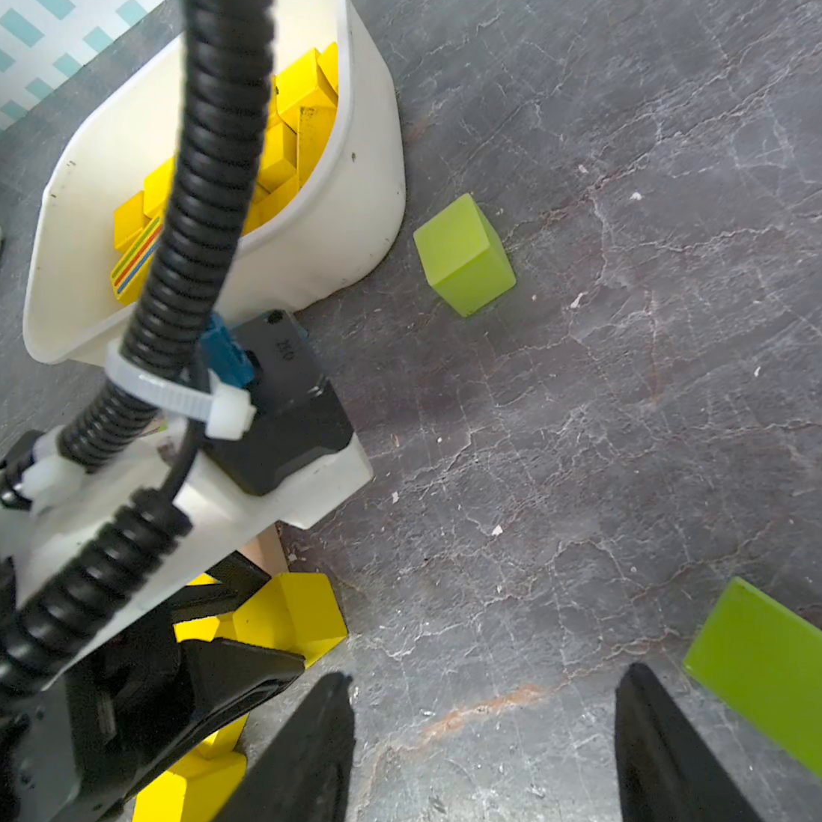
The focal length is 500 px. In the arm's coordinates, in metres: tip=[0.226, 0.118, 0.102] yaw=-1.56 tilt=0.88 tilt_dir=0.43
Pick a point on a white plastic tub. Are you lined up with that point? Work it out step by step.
White plastic tub: at (347, 222)
Going straight down, the gripper lands at: (602, 663)
Error right in the picture ≈ -0.092 m
Error up in the picture ≈ 0.172 m
Picture right, in the arm's axes = (cos(yaw), sin(yaw)) = (cos(-1.56), sin(-1.56)) = (0.011, -1.000)
Picture up, in the arm's axes = (-sin(yaw), cos(yaw)) = (1.000, 0.011)
Move = error right · picture right + error up · picture up = -0.092 · (0.011, -1.000) + 0.172 · (1.000, 0.011) = (0.171, 0.094) m
Goal = tip + move = (0.226, 0.118) + (0.171, 0.094) = (0.397, 0.212) m
Distance to move = √(0.171² + 0.094²) = 0.195 m
Lined up (within 0.02 m)? 0.195 ≥ 0.02, so no
